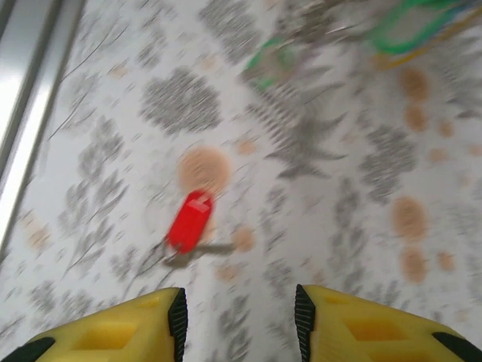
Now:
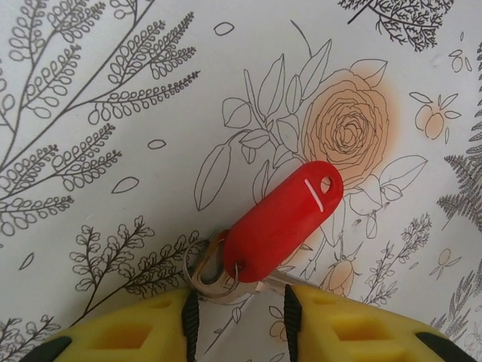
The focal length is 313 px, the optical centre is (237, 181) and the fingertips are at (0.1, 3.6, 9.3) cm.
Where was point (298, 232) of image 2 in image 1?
[198, 225]
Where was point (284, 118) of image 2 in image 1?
[169, 183]
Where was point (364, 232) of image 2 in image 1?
[242, 209]
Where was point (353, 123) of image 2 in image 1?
[202, 169]
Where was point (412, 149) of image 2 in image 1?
[242, 163]
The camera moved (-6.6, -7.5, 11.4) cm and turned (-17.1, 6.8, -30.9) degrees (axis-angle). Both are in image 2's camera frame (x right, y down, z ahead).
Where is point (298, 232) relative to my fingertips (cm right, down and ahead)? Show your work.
Same point in image 1: (198, 225)
Lens distortion: small
Without the rotation = (198, 225) rotated by (17.1, -6.8, 30.9) degrees = (168, 98)
Disparity in y = 98 - 232 = -134 px
Pixels from centre = 98 - 181 = -83 px
Depth = (focal length · move down - pixels from centre · move ahead) / disparity = (313 · (-7.5) - (-83) · 11.4) / (-134) = (-2347.5 - (-946.2)) / (-134) = -1401.3 / (-134) = 10.5 cm
Right of the camera = (x - centre x) · depth / focal length = (298 - 237) · 10.5 / 313 = 2.0 cm
Down from the camera = (y - centre y) · depth / focal length = (232 - 181) · 10.5 / 313 = 1.7 cm
Offset = (right, down, depth) - fingertips = (2.0, 1.7, 10.5) - (0.1, 3.6, 9.3) = (1.9, -1.9, 1.2) cm
Would the fingertips close on that exact spot? no
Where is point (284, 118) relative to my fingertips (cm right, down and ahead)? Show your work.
Same point in image 1: (169, 183)
Lens distortion: small
Without the rotation = (169, 183) rotated by (17.1, -6.8, 30.9) degrees = (161, 40)
Disparity in x = 161 - 284 = -123 px
Pixels from centre = 161 - 237 = -76 px
Depth = (focal length · move right - pixels from centre · move ahead) / disparity = (313 · (-6.6) - (-76) · 11.4) / (-123) = (-2065.8 - (-866.4)) / (-123) = -1199.4 / (-123) = 9.8 cm
Right of the camera = (x - centre x) · depth / focal length = (284 - 237) · 9.8 / 313 = 1.5 cm
Down from the camera = (y - centre y) · depth / focal length = (118 - 181) · 9.8 / 313 = -2.0 cm
Offset = (right, down, depth) - fingertips = (1.5, -2.0, 9.8) - (0.1, 3.6, 9.3) = (1.4, -5.6, 0.5) cm
Would the fingertips close on that exact spot? no
